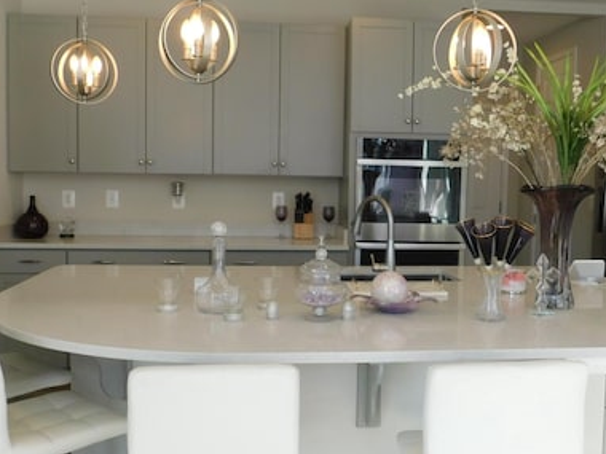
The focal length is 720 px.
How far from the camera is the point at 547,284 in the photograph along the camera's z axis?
2.38 metres

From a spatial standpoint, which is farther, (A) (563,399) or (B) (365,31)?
(B) (365,31)

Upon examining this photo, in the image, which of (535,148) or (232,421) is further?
(535,148)

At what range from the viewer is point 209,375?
5.17 feet

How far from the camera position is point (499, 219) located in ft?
9.05

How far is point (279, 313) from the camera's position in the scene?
88.8 inches

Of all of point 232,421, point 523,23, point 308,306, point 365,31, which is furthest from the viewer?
point 523,23

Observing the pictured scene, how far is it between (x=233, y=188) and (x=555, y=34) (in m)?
3.09

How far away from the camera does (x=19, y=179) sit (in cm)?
499

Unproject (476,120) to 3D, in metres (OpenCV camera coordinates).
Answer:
(0.55, -0.34, 2.28)

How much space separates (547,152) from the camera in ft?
7.83

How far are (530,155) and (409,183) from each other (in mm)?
2252

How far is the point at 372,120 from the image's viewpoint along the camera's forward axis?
4.65 metres

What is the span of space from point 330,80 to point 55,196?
2.08 metres

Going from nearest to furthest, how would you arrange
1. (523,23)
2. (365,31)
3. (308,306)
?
(308,306) < (365,31) < (523,23)

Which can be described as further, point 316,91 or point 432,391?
point 316,91

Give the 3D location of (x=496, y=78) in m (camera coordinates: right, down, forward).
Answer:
(0.68, -0.52, 2.48)

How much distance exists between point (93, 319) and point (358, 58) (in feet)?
9.87

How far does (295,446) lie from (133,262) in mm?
3061

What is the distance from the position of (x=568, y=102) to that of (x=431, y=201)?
2415mm

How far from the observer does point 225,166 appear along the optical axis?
4.83 meters

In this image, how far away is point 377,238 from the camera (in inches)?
183

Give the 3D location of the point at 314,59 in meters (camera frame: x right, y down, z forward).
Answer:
(0.08, -1.11, 4.78)
